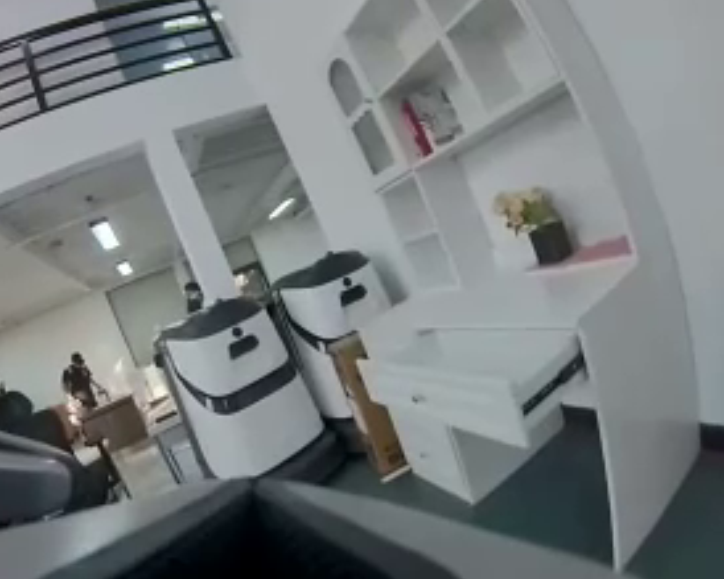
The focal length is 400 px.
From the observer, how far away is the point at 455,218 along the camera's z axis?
1.648 m

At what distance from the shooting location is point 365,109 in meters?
1.620

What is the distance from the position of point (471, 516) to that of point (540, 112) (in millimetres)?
1456

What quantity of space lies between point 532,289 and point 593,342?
0.362 metres

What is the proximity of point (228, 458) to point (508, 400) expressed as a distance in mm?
1505

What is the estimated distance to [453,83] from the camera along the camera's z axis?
1521 mm

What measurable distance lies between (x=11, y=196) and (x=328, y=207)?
2.222 meters

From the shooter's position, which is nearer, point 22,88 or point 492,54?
point 492,54

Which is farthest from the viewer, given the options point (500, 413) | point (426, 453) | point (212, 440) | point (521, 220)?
point (212, 440)

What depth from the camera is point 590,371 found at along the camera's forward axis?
85.8 cm

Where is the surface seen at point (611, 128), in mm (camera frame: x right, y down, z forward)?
(706, -436, 1027)

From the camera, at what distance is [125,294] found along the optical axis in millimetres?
5327

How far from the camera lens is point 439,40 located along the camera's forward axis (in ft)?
3.959

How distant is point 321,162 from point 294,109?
0.418 m

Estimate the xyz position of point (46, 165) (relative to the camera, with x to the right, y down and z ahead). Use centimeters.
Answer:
(-203.9, -85.2, 204.2)

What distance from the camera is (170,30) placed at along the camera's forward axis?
2.742 metres

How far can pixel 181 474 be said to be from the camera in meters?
2.254

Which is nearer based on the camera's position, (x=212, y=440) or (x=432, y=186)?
(x=432, y=186)

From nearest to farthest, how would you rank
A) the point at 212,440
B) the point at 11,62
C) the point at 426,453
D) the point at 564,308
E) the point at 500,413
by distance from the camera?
the point at 500,413, the point at 564,308, the point at 426,453, the point at 212,440, the point at 11,62

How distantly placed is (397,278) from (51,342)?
18.691 feet

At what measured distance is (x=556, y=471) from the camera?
1.473 m

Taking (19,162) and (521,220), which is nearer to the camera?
(521,220)

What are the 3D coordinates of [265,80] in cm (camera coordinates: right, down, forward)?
(-66.0, -155.5, 269.2)
